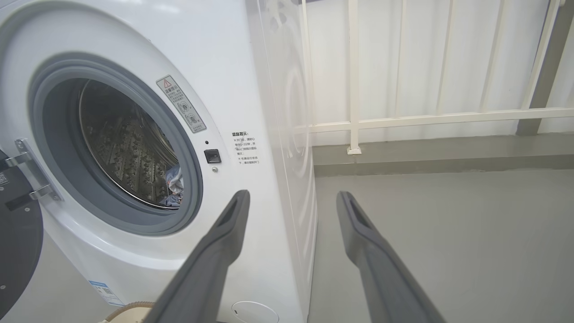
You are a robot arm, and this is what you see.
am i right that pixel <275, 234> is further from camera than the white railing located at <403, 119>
no
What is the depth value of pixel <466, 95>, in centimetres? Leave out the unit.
96.0
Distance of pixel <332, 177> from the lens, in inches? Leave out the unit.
43.0
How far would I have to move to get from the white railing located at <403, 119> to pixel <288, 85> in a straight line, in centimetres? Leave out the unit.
82.4
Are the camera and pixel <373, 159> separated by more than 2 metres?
no
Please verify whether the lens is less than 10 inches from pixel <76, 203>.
no
